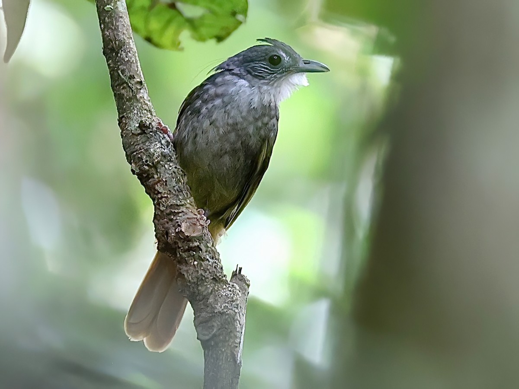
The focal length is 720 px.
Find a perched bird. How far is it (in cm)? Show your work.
Position in the image: (220, 162)
Edge pixels: (142, 339), (275, 40)
Span in pixels = sqrt((275 - 142)^2 + (339 - 40)^2) = 327 px
Actual span ≈ 19.0 cm
Depth = focal length * actual span / span in pixels = 720 * 19.0 / 327 = 41.8 cm
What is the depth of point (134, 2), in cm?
40.1
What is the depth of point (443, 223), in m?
0.442
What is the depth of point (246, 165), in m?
0.427
